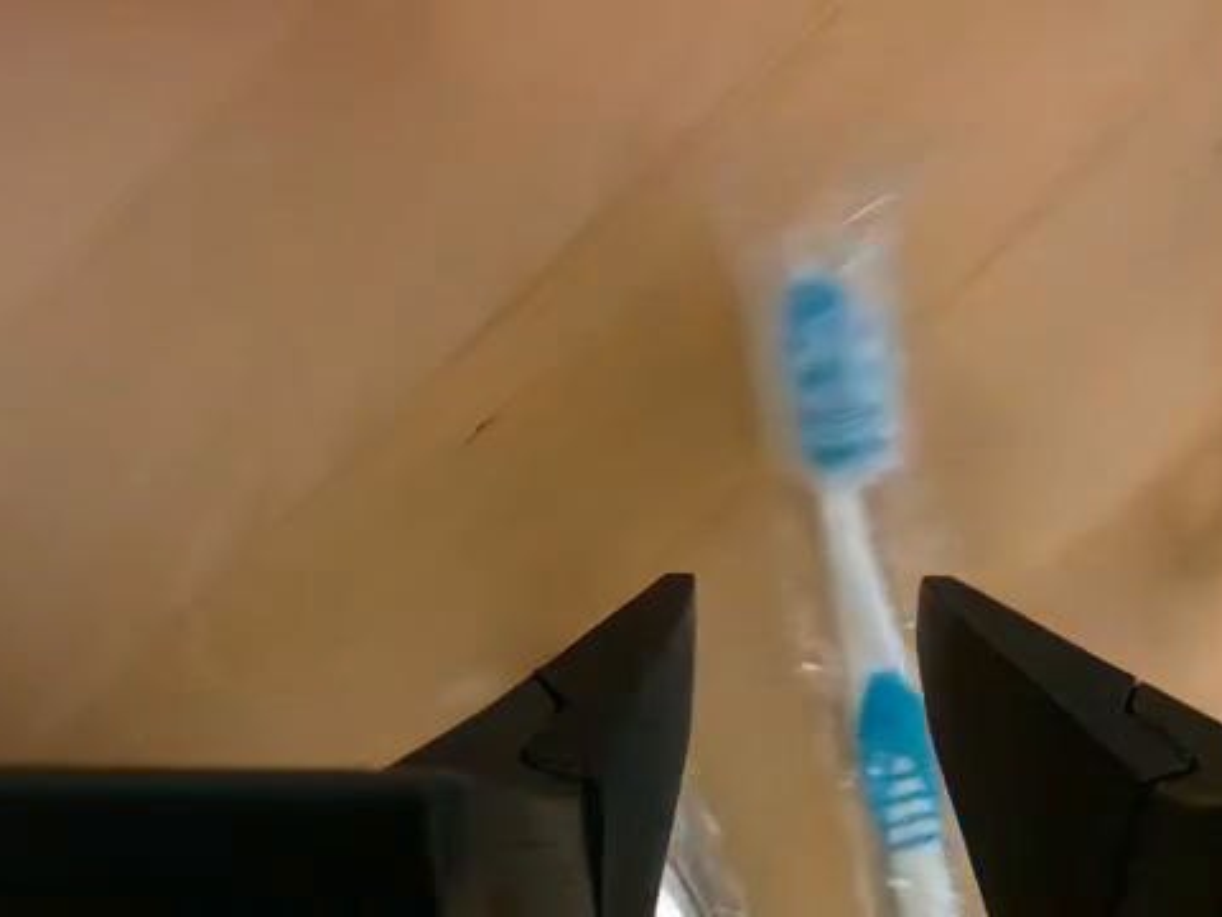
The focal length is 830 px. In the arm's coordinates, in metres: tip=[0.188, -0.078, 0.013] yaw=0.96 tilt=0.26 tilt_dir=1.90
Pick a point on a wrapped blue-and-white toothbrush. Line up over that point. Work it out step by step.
Wrapped blue-and-white toothbrush: at (836, 485)
Where the gripper would land: (764, 559)
Gap right in the image ~ 0.012 m
Gap up in the image ~ 0.013 m
Image right, in the arm's axes = (cos(yaw), sin(yaw)) = (cos(0.96), sin(0.96)) = (0.574, 0.819)
Image up, in the arm's axes = (-sin(yaw), cos(yaw)) = (-0.819, 0.574)
Move = gap right * image right + gap up * image up = 0.012 * (0.574, 0.819) + 0.013 * (-0.819, 0.574) = (-0.004, 0.017) m
New position = tip + move = (0.188, -0.078) + (-0.004, 0.017) = (0.184, -0.061) m
Distance to move = sqrt((-0.004)**2 + 0.017**2) = 0.017 m
Lined up to begin with (within 0.02 m)? 0.017 < 0.02, so yes
